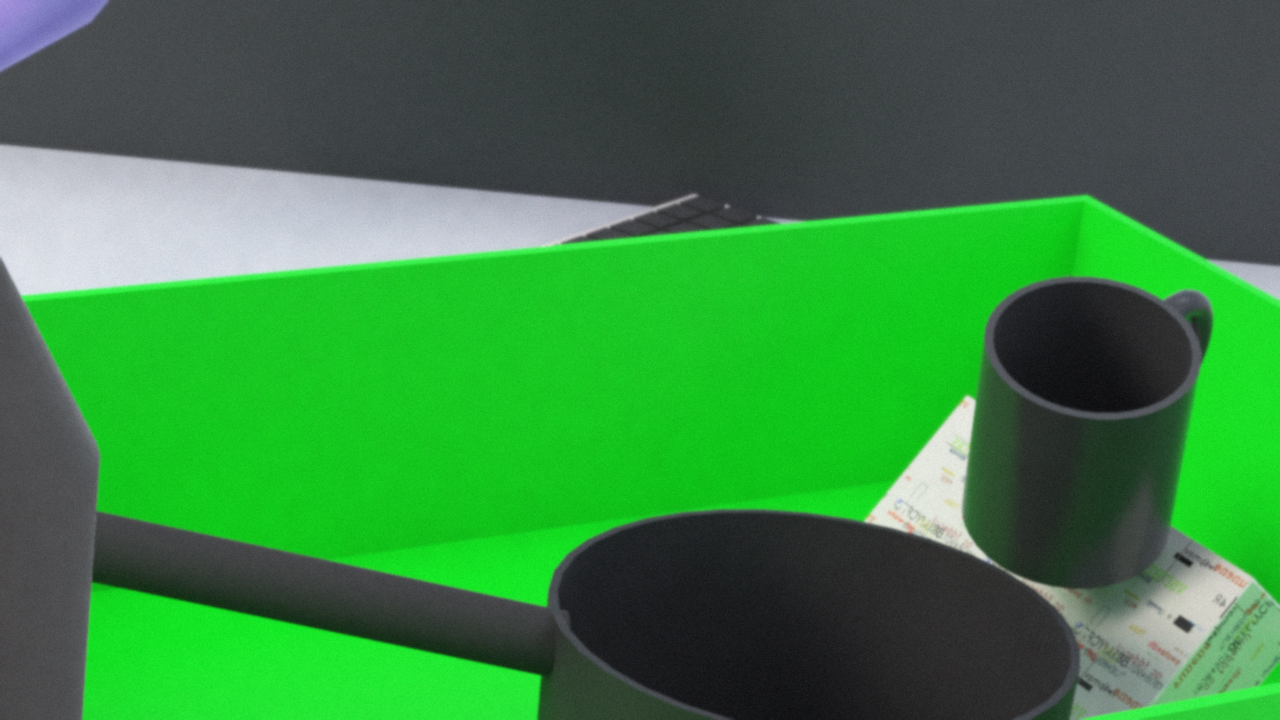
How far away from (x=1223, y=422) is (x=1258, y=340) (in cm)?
4.1

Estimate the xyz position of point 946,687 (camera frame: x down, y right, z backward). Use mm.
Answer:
(110, 103, -1264)

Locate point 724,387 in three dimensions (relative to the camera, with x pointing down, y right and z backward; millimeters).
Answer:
(11, 34, -1487)

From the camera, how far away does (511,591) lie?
1.409m

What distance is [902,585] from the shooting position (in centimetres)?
126.5

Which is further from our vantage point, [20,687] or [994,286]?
[994,286]

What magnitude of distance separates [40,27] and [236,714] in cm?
35.5

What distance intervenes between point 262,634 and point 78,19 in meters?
0.307

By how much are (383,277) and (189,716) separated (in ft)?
0.626

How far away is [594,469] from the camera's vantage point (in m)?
1.468

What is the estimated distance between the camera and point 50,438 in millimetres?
882

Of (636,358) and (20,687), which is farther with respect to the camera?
(636,358)

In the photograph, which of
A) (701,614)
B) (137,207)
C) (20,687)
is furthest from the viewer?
(137,207)

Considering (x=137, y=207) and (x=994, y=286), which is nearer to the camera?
(x=994, y=286)

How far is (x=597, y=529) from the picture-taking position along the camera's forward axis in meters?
1.471

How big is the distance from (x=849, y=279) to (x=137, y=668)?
0.349 m

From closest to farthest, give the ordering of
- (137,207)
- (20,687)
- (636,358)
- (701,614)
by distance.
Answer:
1. (20,687)
2. (701,614)
3. (636,358)
4. (137,207)

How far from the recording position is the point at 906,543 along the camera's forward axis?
1260mm

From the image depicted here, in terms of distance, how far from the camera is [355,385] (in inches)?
54.87

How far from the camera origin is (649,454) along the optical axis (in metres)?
1.479

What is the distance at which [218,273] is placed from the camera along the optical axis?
1698 mm

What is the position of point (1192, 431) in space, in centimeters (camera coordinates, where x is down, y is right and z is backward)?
(2.9, 22.2, -150.6)

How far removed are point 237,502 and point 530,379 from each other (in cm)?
12.6
